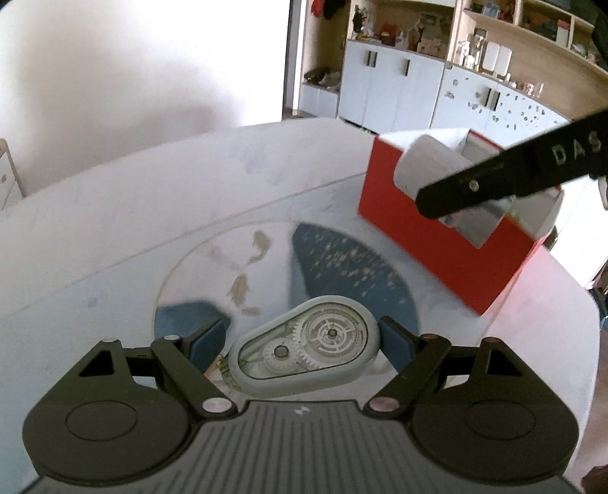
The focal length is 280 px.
viewer distance to the spot at <261, 190> - 37 cm
the spot at <114, 232> compared to the spot at <220, 181>, nearer - The spot at <114, 232>
point-to-point distance the spot at <79, 271>–the spot at <74, 194> - 19 cm
the spot at <390, 189> or the spot at <357, 215> in front - The spot at <390, 189>
depth order the spot at <79, 271> vs the spot at <74, 194> - farther - The spot at <74, 194>
